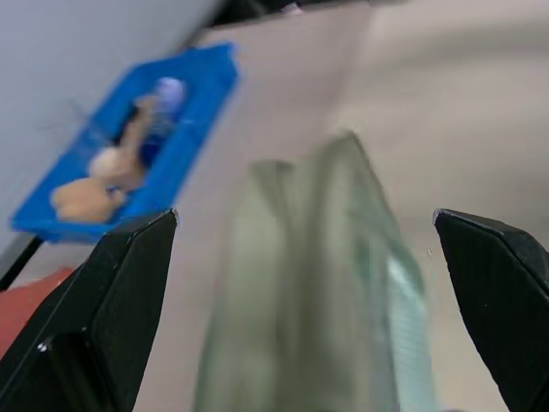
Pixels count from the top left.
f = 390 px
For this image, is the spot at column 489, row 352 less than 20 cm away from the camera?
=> Yes
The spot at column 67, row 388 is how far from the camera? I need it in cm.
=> 5.9 cm
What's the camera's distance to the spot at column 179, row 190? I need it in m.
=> 0.508 m
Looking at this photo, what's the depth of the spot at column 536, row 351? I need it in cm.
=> 6.6 cm
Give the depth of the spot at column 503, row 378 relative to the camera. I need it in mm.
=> 76 mm
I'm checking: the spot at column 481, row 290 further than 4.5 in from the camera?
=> No
